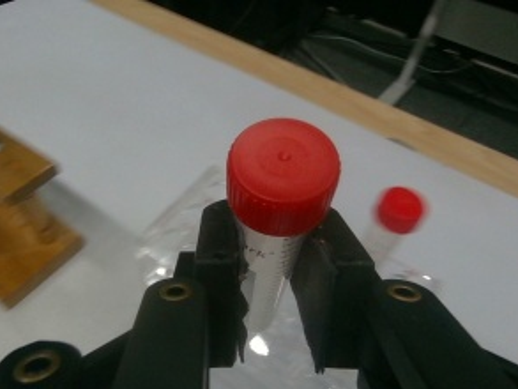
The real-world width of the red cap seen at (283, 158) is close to 2.0 cm.
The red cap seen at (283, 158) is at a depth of 6.9 cm.
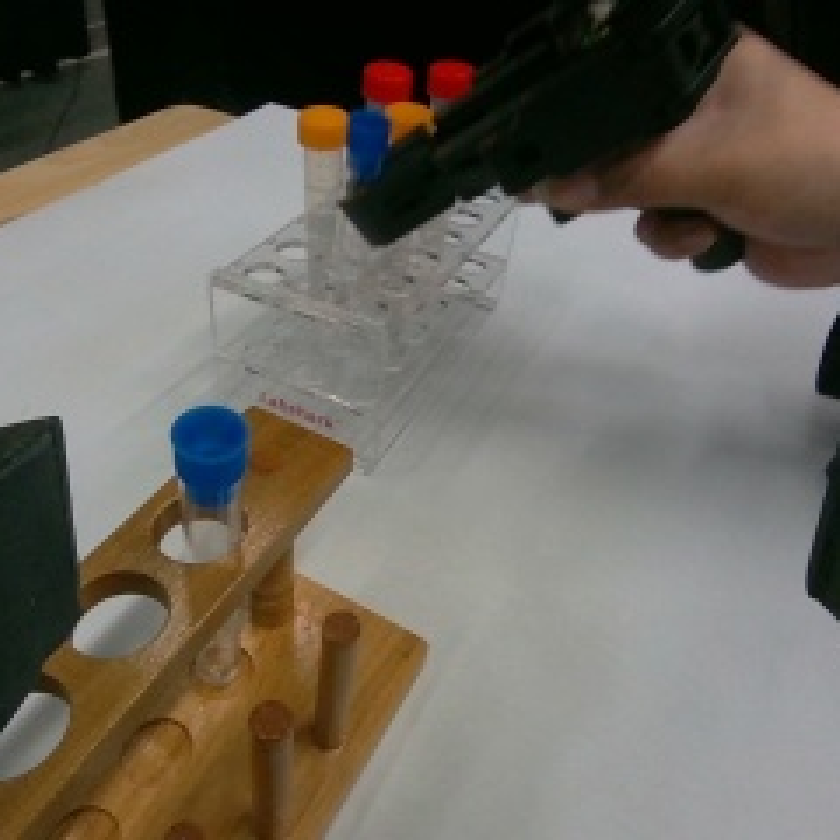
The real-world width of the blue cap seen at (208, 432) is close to 1.5 cm.
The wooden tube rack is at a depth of 21.1 cm.
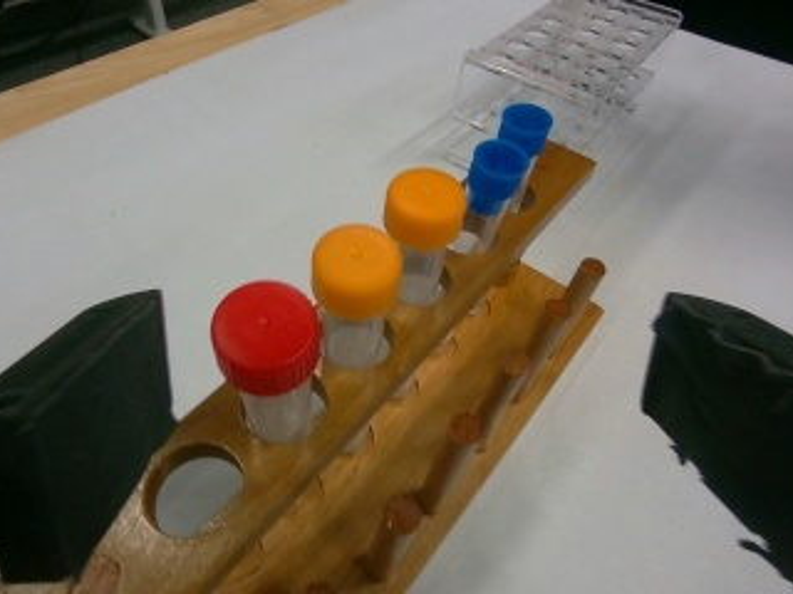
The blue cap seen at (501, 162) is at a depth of 16.2 cm.
